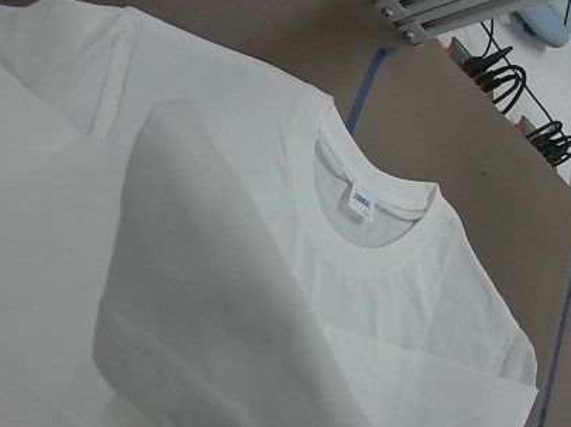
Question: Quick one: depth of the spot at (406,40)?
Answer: 0.601 m

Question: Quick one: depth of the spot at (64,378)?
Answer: 0.392 m

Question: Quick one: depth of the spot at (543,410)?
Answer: 0.717 m

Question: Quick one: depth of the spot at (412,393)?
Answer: 0.578 m

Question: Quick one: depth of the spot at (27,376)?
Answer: 0.378 m

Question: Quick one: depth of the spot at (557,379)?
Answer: 0.739 m

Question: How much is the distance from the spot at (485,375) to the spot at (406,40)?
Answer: 0.339 m

